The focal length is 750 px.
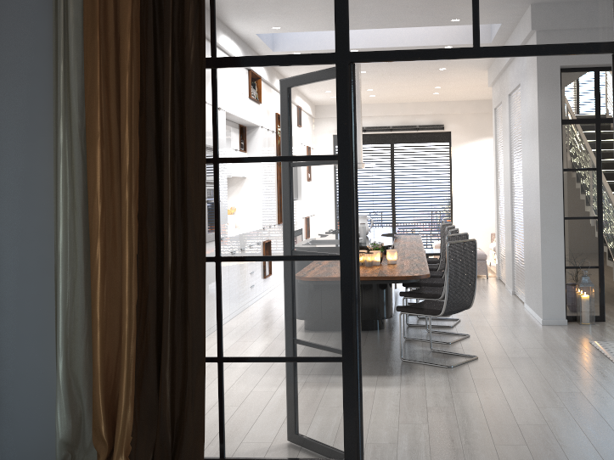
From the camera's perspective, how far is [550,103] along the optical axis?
7.69 metres

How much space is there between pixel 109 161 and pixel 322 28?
126cm

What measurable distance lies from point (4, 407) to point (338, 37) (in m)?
2.52

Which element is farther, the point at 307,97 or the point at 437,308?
the point at 437,308

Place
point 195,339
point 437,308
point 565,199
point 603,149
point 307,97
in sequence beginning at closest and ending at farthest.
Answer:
point 195,339 → point 307,97 → point 437,308 → point 565,199 → point 603,149

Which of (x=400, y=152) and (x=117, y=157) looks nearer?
(x=117, y=157)

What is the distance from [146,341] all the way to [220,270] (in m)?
0.53

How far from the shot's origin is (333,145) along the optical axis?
3846 mm

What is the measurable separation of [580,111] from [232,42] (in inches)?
203

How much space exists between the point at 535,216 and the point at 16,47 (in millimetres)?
5850

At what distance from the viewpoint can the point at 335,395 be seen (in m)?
3.91

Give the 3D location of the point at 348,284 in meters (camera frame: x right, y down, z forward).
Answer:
(0.21, 0.28, 3.86)

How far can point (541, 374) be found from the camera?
227 inches

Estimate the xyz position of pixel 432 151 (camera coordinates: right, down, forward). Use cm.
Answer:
(275, -172, 1631)

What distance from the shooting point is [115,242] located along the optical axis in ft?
12.2

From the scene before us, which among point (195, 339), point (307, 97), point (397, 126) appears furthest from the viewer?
point (397, 126)

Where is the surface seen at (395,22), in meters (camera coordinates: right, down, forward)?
(0.45, -1.06, 3.77)

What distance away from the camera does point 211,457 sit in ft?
13.2

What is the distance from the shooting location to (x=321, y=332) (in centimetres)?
391

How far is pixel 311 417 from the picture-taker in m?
3.94

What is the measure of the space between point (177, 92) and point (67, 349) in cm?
136

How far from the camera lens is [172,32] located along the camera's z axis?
361cm

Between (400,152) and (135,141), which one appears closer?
(135,141)
